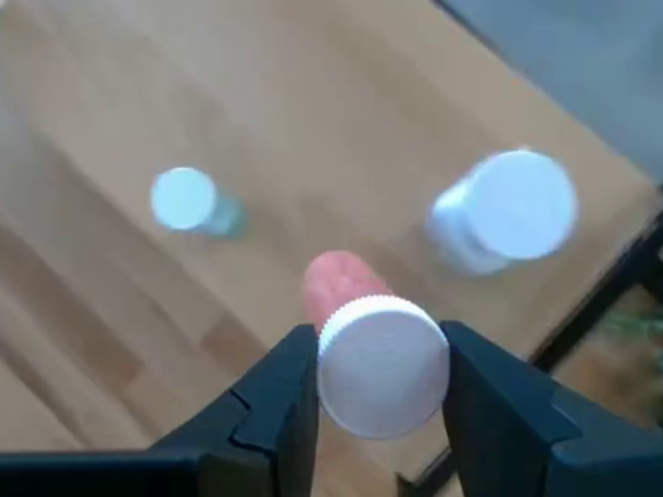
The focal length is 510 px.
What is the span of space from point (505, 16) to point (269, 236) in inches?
46.53

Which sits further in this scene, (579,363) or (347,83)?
(579,363)

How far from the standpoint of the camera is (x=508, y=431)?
6.8cm

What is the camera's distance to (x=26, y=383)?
43.0 centimetres

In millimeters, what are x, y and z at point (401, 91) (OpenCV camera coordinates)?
(37, -84, 274)

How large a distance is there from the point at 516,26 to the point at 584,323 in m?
1.187

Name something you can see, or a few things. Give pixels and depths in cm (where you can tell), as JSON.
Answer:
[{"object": "larger white bottle", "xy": [507, 209], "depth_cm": 18.2}, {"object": "pinkish-red medicine bottle", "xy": [336, 284]}, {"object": "pale teal bottle", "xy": [187, 203], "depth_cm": 21.5}]

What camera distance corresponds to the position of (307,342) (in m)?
0.094

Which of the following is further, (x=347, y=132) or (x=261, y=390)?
(x=347, y=132)

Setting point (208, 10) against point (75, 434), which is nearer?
point (208, 10)

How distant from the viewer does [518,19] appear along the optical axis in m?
1.219

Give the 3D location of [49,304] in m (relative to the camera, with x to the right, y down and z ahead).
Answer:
(-0.240, 0.048, 0.434)

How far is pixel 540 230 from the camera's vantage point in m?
0.181

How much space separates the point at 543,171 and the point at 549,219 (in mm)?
17

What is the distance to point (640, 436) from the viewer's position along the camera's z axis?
2.42 inches

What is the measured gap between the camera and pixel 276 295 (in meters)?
0.271

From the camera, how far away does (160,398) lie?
1.382ft

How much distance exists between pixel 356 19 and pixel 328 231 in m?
0.116
